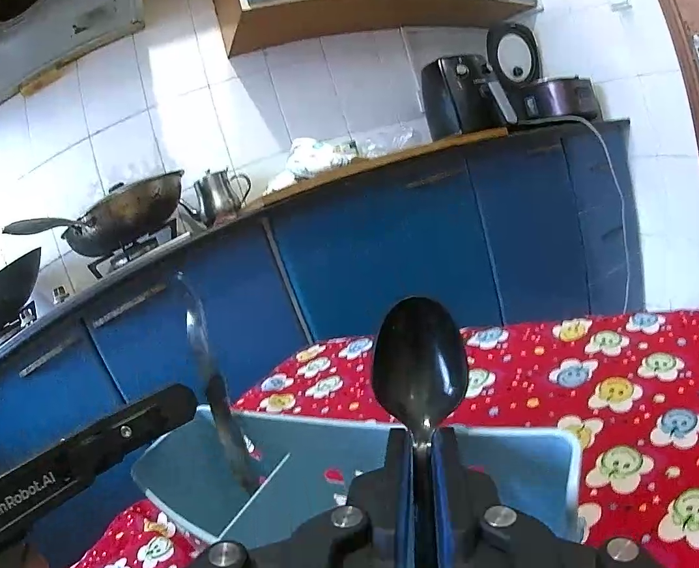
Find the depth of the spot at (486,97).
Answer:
106.7 centimetres
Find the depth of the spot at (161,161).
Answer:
107.5 centimetres
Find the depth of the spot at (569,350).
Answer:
30.5 centimetres
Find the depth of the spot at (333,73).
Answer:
123.2 centimetres
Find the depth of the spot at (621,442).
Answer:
18.7 centimetres
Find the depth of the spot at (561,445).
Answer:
9.8 centimetres
